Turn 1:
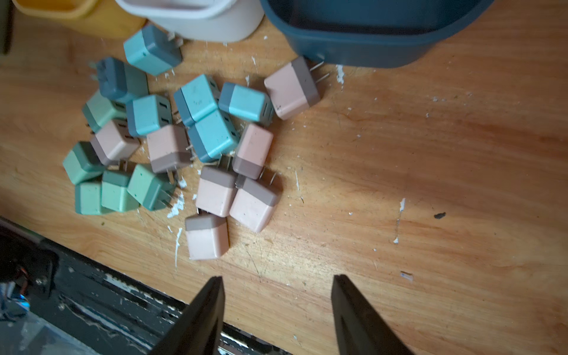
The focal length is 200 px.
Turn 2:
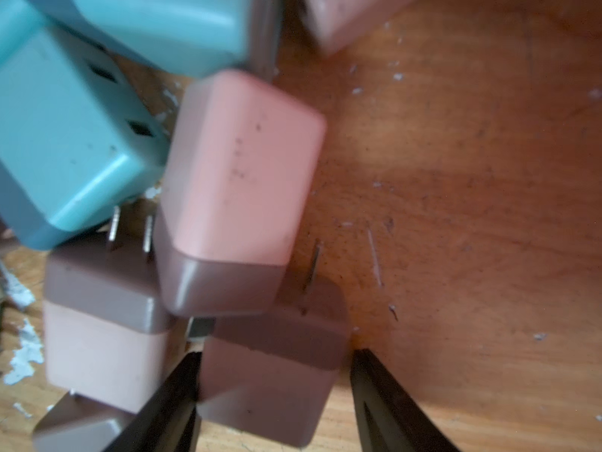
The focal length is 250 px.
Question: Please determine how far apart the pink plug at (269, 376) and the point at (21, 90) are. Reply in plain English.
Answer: Around 9.8 cm.

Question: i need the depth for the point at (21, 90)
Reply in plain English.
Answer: Maybe 5.8 cm.

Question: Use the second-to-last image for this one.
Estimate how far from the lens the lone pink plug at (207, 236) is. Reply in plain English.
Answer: It's roughly 22.2 cm from the lens.

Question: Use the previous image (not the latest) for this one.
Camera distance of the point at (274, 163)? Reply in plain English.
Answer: Depth: 22.8 cm.

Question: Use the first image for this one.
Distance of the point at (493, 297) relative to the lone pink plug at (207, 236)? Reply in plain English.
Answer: Estimated: 27.5 cm.

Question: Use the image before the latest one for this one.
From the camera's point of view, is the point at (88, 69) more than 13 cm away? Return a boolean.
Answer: True

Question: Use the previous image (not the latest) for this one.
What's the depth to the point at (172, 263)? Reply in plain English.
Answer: About 26.6 cm from the camera.

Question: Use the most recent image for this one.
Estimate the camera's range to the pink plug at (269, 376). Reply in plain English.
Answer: 7.4 cm.

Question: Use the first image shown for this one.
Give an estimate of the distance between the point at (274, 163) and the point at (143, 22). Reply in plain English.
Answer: Estimated: 25.0 cm.

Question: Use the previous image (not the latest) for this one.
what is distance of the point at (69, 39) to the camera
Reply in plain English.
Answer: I'd estimate 31.0 cm.

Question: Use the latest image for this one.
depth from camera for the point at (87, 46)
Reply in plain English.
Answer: Looks like 6.7 cm.

